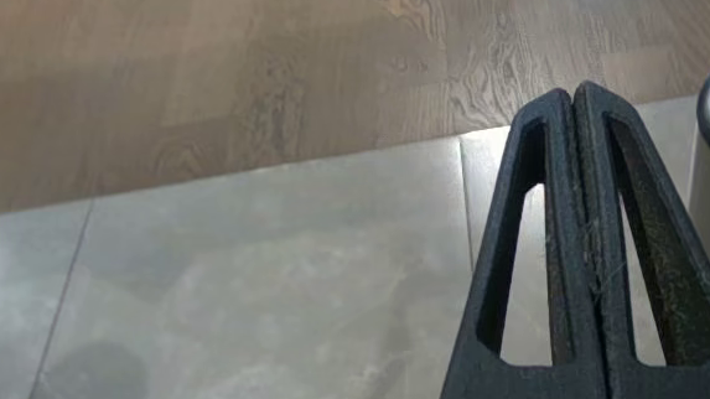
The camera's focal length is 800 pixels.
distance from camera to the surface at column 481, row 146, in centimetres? Around 117.9 centimetres.
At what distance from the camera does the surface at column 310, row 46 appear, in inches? The depth is 56.3 inches.
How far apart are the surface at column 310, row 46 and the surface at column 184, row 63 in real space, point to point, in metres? Just about 0.230 metres.
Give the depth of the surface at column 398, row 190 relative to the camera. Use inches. Estimated at 46.2 inches.
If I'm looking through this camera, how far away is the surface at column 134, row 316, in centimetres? I'd estimate 116.7 centimetres.
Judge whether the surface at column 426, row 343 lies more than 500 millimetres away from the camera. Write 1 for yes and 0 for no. 1
